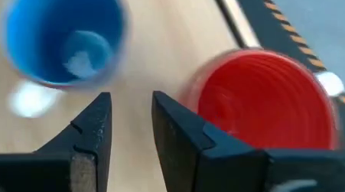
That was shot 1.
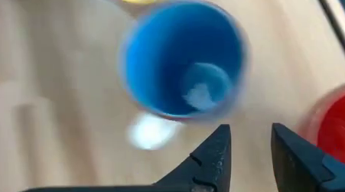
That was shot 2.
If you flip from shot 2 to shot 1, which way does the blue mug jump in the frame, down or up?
Up.
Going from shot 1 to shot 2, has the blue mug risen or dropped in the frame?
Dropped.
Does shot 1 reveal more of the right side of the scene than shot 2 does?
Yes.
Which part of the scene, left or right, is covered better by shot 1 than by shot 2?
Right.
